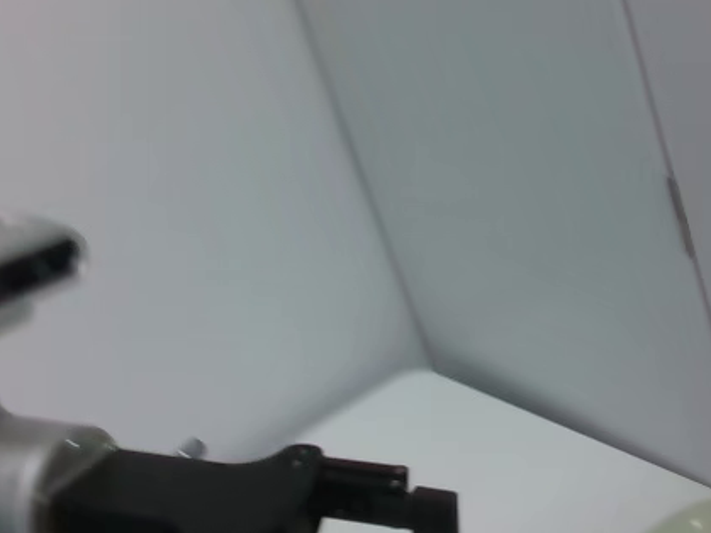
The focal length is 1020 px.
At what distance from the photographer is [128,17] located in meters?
0.780

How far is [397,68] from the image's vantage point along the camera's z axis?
73.4cm

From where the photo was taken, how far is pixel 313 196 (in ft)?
2.863

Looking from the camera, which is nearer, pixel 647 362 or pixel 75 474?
pixel 75 474

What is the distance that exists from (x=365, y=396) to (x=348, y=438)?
0.071m

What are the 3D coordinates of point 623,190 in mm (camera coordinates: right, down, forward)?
(150, -42, 565)

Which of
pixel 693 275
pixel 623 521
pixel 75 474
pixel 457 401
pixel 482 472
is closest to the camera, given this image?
pixel 75 474

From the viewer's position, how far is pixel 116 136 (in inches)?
31.18

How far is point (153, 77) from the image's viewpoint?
79.7 centimetres

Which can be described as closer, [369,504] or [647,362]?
[369,504]

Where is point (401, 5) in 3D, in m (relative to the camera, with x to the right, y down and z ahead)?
(0.031, -0.176, 0.686)

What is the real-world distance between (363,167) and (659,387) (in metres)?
0.340

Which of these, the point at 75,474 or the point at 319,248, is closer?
the point at 75,474

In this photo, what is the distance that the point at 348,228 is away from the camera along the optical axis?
2.926 ft

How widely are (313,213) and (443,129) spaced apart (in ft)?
0.637

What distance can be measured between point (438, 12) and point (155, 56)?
253mm

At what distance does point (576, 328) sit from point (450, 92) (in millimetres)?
180

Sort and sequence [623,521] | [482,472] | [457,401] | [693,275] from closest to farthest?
[693,275]
[623,521]
[482,472]
[457,401]

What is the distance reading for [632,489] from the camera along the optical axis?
2.140ft

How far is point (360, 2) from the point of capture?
0.735m

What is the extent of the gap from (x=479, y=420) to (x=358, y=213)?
212 mm

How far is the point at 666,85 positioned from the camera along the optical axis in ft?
1.626

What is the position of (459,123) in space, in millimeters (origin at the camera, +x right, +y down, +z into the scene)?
(70, -98, 692)
